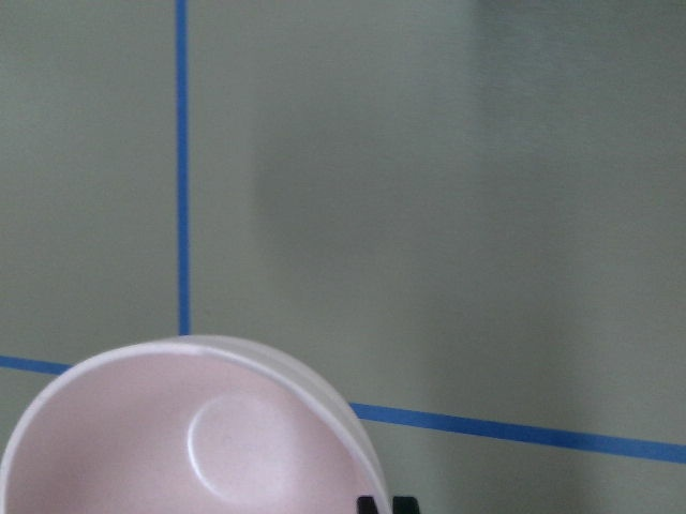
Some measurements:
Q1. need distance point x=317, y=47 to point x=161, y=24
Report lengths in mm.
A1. Roughly 126 mm in a straight line.

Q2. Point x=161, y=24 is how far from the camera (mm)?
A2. Somewhere near 359 mm.

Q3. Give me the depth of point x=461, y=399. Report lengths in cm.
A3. Point x=461, y=399 sits about 30.3 cm away.

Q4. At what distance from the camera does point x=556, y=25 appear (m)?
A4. Maybe 0.276 m.

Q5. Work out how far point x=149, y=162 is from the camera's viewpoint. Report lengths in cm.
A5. About 36.7 cm from the camera.

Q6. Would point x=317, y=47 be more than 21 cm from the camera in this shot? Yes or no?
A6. Yes

